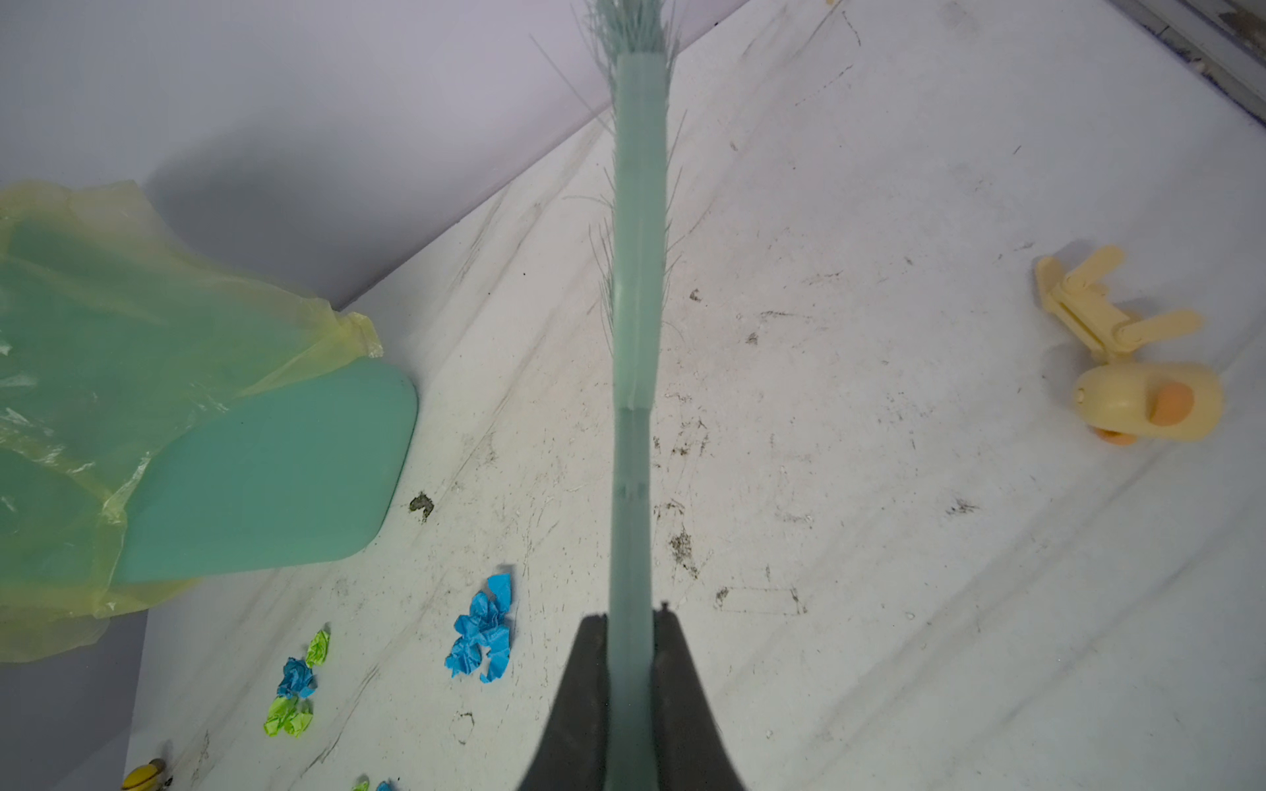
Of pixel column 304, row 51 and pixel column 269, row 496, pixel column 304, row 51 is higher.
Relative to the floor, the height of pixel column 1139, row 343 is 22 millimeters.
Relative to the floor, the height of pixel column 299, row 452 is 103 millimeters.
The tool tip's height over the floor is 200 millimeters.
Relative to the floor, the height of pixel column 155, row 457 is 184 millimeters.
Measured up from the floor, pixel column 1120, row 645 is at 0 millimeters.
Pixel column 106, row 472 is 201 millimeters above the floor.
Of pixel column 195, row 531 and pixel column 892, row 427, pixel column 892, row 427 is lower.
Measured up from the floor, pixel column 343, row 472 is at 61 millimeters.
